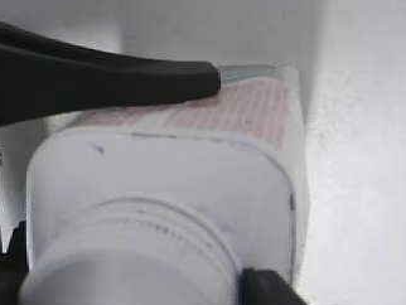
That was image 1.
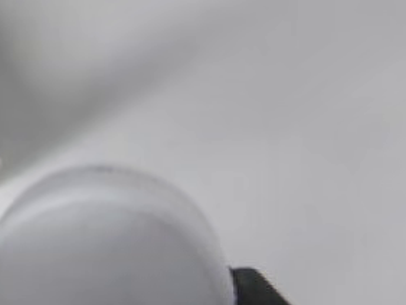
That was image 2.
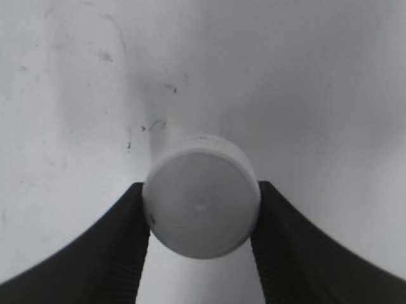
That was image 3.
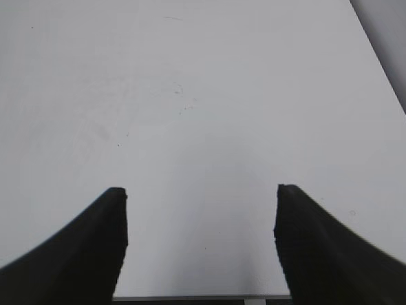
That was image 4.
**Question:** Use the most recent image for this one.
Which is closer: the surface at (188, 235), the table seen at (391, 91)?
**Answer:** the surface at (188, 235)

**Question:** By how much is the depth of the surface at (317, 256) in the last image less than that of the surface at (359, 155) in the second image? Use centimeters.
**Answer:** 19.7 centimeters

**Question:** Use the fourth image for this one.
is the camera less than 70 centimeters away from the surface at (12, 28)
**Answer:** yep

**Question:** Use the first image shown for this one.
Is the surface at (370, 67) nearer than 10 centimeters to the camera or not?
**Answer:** nope

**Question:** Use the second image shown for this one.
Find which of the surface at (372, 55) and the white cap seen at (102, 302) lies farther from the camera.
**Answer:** the surface at (372, 55)

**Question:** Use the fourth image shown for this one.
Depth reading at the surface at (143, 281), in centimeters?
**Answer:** approx. 32.7 centimeters

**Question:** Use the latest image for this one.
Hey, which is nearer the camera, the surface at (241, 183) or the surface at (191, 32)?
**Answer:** the surface at (241, 183)

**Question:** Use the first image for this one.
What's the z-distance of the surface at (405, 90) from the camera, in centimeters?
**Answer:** approx. 19.9 centimeters

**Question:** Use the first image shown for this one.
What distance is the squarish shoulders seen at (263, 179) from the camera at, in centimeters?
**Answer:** approx. 11.9 centimeters

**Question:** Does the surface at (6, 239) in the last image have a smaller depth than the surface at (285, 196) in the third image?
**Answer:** nope

